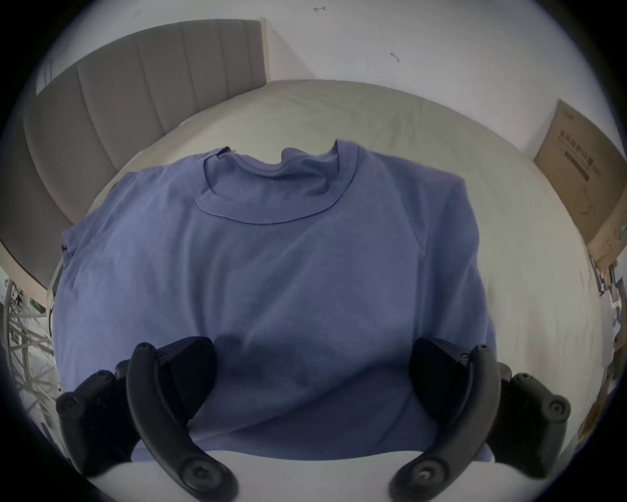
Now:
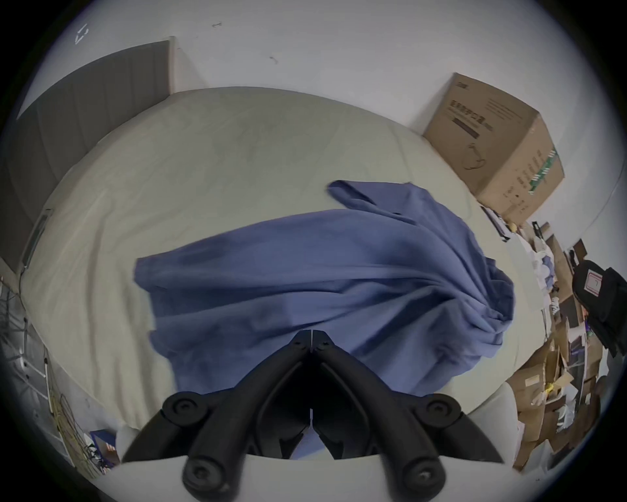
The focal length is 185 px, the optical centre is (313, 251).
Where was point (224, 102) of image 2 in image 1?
[368, 95]
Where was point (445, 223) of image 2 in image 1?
out of view
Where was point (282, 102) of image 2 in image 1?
[431, 108]
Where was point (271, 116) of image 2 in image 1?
[451, 129]
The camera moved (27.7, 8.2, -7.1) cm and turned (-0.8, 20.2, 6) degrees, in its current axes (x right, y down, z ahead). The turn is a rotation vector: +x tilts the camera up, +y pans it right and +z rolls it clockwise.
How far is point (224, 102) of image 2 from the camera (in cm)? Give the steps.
In image 1: (368, 95)
Lens distortion: too large to triangulate
Depth ~ 45.6 cm
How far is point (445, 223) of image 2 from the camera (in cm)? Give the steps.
In image 1: out of view, so can't triangulate
Depth ~ 32.6 cm
